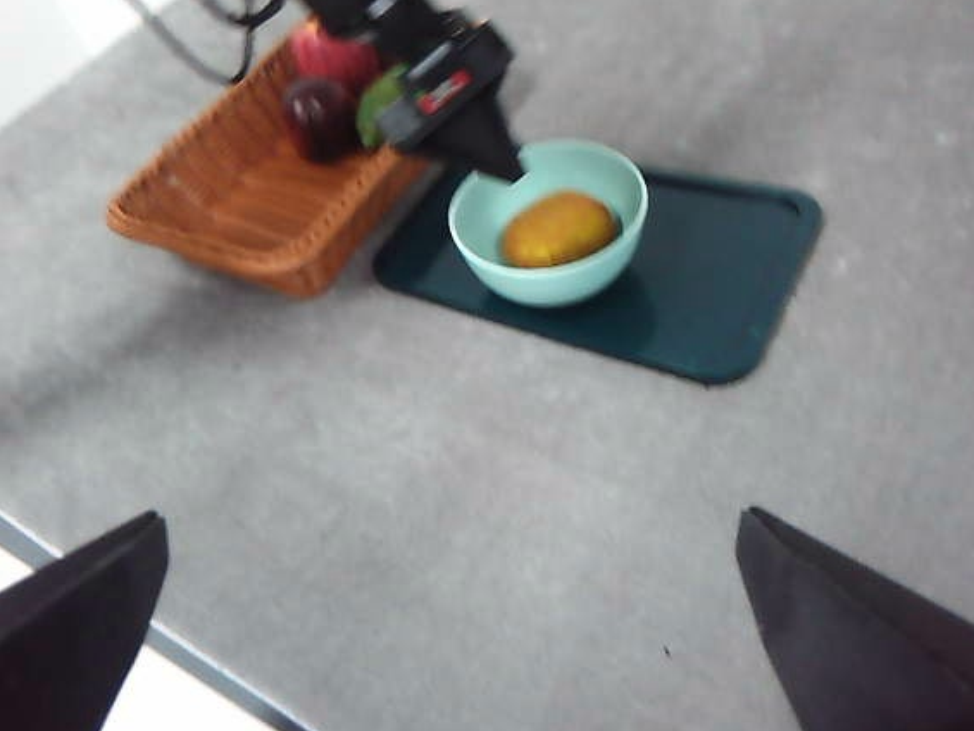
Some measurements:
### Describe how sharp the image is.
Somewhat blurry and soft.

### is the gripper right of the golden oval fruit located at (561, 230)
Nope.

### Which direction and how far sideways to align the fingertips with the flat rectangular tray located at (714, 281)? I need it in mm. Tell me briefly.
161mm to the right or so.

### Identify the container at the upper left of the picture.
It is a brown woven basket.

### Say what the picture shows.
A black robot gripper reaches over a light teal bowl holding a yellow-orange oval item on a dark tray, beside a brown woven basket with fruit-like items, all on a grey surface.

